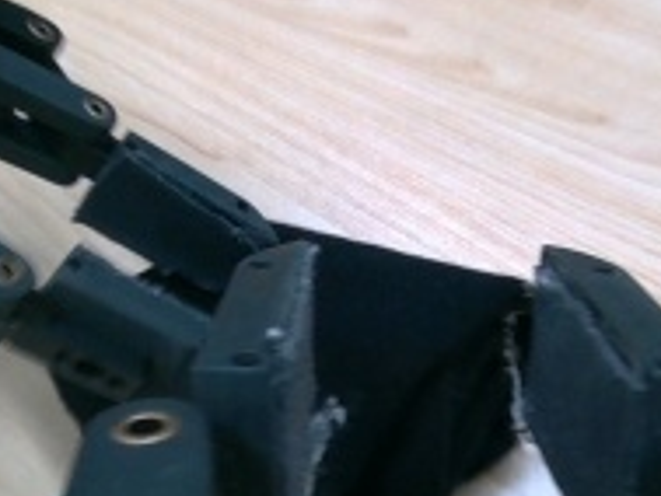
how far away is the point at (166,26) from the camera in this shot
305 mm
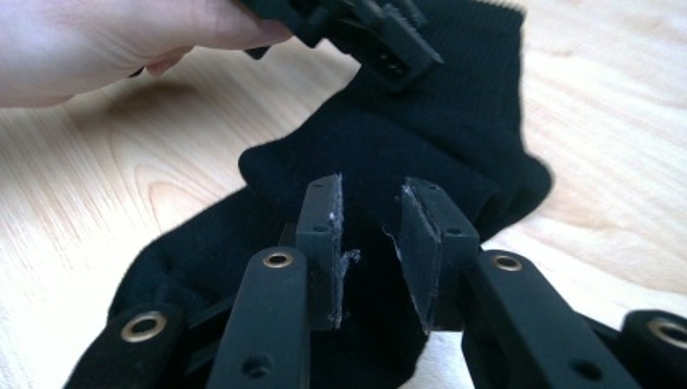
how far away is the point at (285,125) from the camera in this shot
180 mm
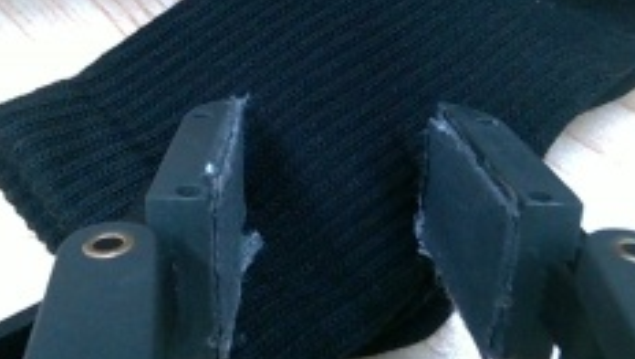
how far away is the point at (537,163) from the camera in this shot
76 mm
